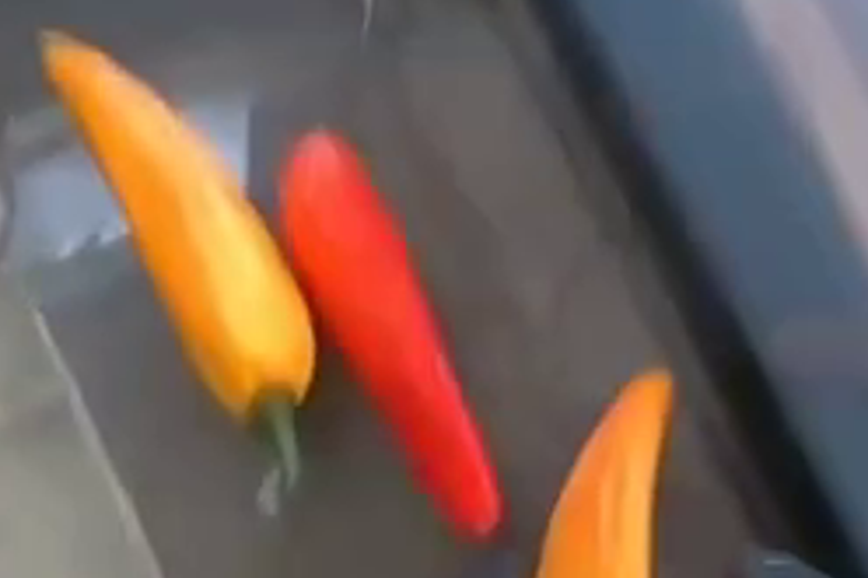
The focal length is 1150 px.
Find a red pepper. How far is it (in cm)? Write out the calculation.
Location: (344, 232)
Endpoints: (295, 144), (489, 532)
Size in pixels = √((489 - 295)² + (532 - 144)²) = 434 px
Real size ≈ 5.8 cm
Depth = focal length × real size / size in pixels = 1150 × 5.8 / 434 = 15.4 cm
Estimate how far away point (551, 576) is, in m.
0.147
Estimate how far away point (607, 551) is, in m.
0.146
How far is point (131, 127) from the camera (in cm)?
14.8
